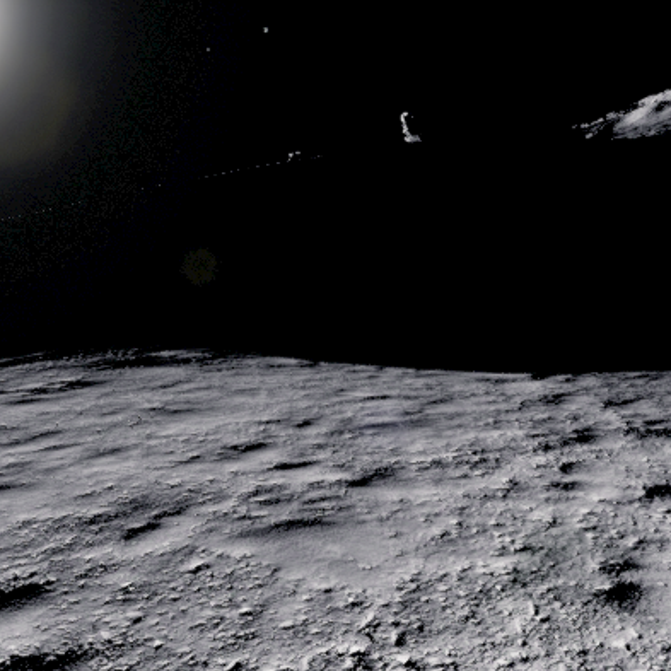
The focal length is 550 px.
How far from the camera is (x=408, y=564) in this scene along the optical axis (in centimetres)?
456

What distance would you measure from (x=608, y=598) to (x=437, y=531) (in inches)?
58.7

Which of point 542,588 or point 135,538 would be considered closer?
point 542,588

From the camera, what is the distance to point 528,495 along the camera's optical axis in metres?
5.95

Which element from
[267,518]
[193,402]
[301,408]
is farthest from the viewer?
[193,402]

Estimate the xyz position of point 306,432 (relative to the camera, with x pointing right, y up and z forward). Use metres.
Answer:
(-0.51, -1.61, 8.78)

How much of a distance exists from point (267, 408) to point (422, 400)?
3.01 metres

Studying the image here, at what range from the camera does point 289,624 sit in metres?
3.77

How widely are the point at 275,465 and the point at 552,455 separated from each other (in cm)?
355

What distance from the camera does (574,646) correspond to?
3490 millimetres

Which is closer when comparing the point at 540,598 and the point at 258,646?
the point at 258,646

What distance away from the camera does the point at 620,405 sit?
975cm

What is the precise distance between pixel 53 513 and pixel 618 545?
5582 mm

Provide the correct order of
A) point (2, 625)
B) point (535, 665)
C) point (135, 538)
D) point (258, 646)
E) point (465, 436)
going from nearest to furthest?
point (535, 665)
point (258, 646)
point (2, 625)
point (135, 538)
point (465, 436)

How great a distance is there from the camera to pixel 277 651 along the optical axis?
11.4ft

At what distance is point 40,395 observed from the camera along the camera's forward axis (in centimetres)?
1224

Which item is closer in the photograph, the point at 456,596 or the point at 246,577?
the point at 456,596

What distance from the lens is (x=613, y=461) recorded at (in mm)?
6922

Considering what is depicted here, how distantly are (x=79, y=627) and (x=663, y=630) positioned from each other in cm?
387

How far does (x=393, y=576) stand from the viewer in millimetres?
4376

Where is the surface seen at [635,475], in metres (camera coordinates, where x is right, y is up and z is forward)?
(3.27, -1.58, 6.43)

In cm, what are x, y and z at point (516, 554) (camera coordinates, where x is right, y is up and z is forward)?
(146, -183, 469)

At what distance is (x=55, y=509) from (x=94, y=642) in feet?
9.17
